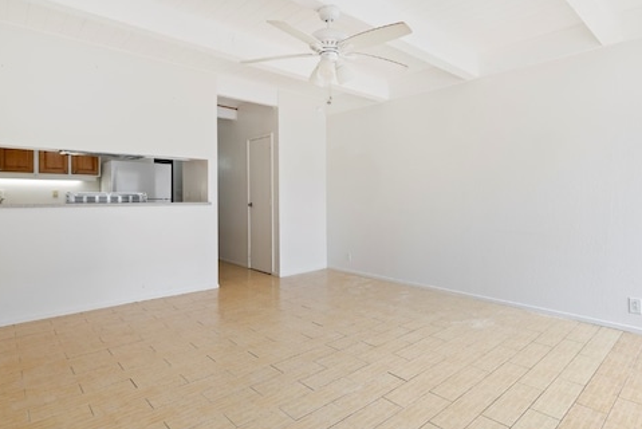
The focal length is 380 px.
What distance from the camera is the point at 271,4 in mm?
3073

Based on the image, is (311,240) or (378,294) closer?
(378,294)

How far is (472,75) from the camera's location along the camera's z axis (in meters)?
4.20

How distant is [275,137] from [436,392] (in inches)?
164

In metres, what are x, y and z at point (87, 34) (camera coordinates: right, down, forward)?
(-2.26, -1.75, 3.61)

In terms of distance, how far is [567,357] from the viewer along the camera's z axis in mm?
2894

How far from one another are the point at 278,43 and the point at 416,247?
119 inches

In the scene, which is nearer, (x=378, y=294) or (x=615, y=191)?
(x=615, y=191)

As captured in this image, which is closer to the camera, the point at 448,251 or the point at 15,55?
the point at 15,55

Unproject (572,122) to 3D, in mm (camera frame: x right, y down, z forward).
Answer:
(2420, -888, 3595)

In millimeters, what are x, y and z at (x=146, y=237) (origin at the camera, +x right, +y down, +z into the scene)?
(-2003, 261, 4389)

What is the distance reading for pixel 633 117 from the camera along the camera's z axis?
10.6 ft

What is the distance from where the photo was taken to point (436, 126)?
474 cm

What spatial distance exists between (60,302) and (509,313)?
4514mm

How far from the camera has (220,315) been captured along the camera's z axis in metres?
3.86

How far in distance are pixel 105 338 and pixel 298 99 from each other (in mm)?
4035

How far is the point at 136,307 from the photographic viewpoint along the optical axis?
4.11m

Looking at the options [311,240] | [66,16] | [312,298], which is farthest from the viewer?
[311,240]

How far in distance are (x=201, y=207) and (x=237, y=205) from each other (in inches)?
70.5

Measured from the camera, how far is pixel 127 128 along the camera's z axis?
13.5ft

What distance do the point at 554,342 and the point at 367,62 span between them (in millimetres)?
3416

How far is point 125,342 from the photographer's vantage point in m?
3.18

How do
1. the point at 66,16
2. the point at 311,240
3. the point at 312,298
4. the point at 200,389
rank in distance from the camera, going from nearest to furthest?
the point at 200,389 → the point at 66,16 → the point at 312,298 → the point at 311,240
